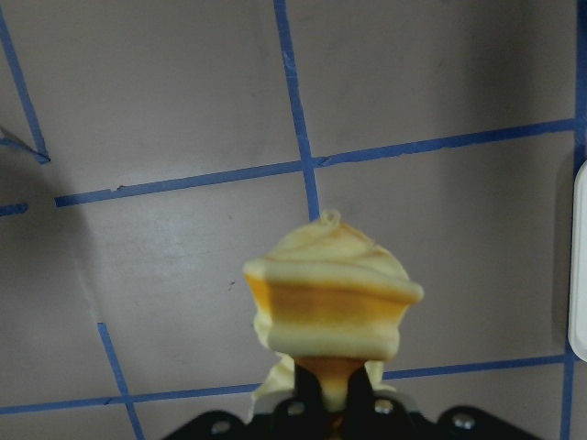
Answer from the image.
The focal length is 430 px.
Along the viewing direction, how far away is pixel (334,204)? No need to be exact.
Approx. 40 centimetres
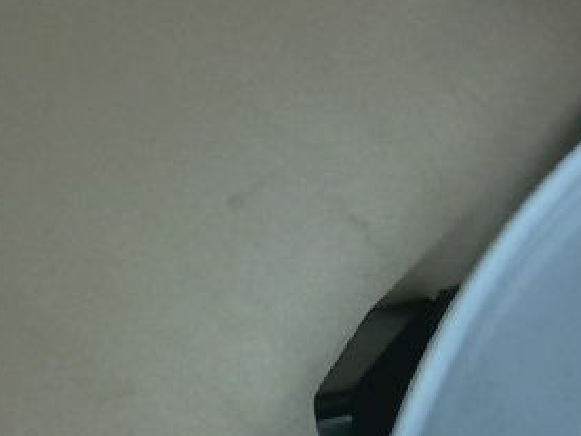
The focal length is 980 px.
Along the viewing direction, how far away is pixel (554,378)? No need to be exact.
Approx. 21 centimetres
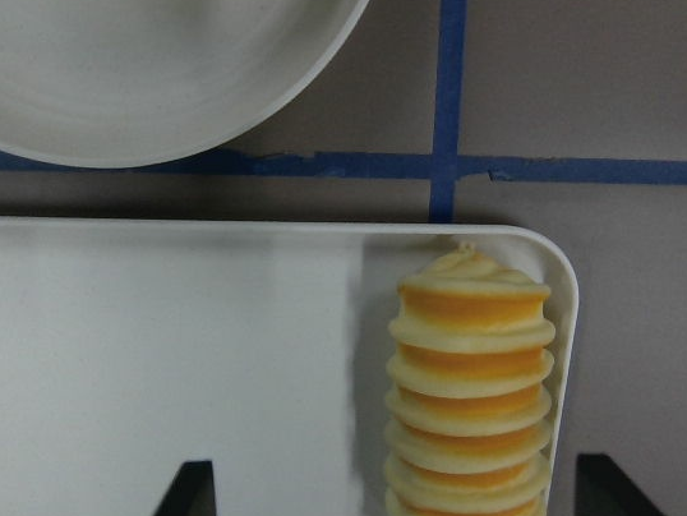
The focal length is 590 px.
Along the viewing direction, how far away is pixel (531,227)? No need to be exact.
Approx. 24 centimetres
